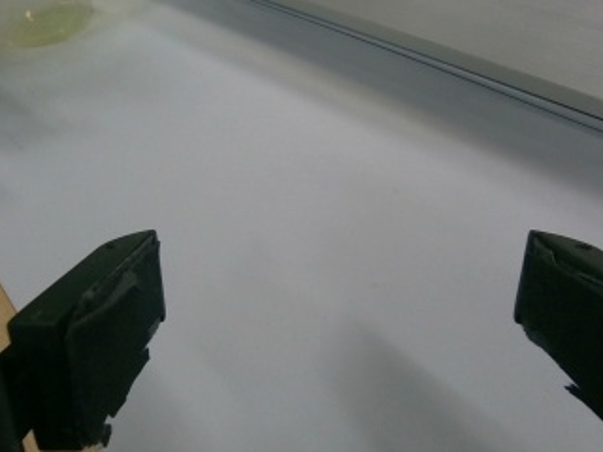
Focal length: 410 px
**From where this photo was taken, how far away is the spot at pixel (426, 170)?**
approx. 19.7 centimetres

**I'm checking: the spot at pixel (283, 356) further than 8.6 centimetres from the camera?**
yep

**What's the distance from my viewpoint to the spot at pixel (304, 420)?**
approx. 13.7 centimetres

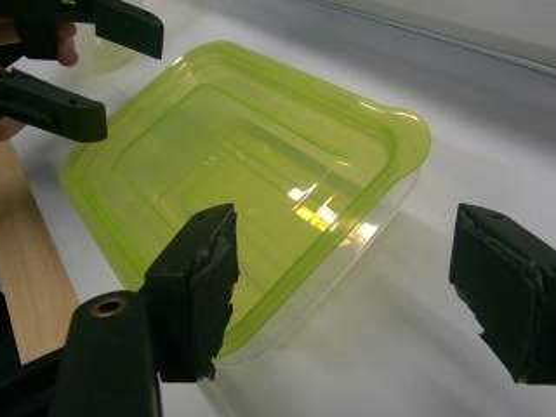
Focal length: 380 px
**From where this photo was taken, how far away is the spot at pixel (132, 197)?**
approx. 23.7 centimetres

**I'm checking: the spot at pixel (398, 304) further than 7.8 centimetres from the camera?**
yep

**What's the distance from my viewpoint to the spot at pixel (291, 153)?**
approx. 20.7 centimetres

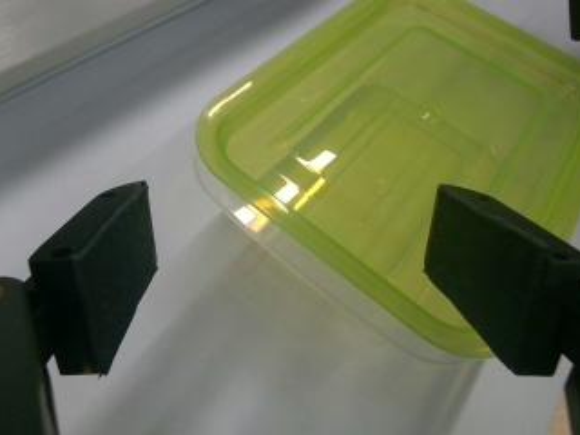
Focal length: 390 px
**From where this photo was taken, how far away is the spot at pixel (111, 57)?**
approx. 19.4 centimetres

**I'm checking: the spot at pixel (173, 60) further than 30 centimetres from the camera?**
nope

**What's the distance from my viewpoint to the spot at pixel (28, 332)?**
approx. 5.8 centimetres

